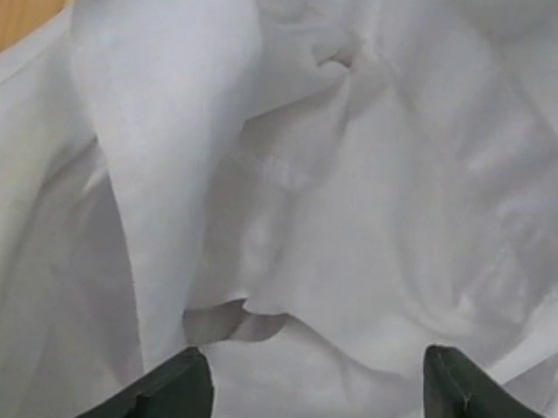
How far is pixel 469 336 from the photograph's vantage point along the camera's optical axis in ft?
0.68

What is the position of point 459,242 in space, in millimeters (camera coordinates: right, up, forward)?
(57, -10, 213)

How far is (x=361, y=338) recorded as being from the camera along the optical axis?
0.21m

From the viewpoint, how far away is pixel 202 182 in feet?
0.54

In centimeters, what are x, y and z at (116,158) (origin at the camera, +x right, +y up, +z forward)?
(-3.5, 1.1, 15.5)

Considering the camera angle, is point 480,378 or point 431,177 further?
point 431,177

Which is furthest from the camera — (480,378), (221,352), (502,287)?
(221,352)

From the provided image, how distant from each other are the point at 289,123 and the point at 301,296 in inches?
2.28

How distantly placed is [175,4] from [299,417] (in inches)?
5.44

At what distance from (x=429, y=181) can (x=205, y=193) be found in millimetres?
87

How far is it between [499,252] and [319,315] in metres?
0.06

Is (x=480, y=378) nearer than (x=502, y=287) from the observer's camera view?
Yes

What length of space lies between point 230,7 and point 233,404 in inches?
5.20

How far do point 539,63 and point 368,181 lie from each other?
76mm

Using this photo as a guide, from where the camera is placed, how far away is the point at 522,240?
8.01 inches

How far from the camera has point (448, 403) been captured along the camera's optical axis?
11.1 cm

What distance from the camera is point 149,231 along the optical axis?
0.16 m

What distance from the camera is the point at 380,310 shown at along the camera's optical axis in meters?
0.21

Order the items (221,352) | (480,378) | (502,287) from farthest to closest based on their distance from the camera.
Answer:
1. (221,352)
2. (502,287)
3. (480,378)

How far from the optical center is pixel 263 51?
0.544 ft

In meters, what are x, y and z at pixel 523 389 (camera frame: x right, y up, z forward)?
(0.089, -0.065, 0.237)

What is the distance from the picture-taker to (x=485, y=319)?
0.678ft
